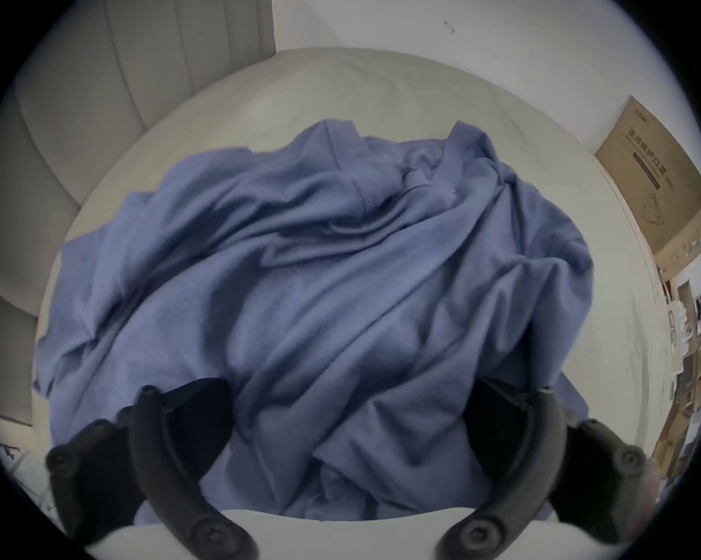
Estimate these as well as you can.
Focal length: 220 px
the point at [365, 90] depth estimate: 18.8 centimetres
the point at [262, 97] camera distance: 18.2 centimetres
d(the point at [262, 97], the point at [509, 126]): 32.5 centimetres
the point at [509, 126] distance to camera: 20.1 centimetres
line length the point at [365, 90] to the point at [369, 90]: 0.5 centimetres
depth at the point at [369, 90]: 18.9 centimetres
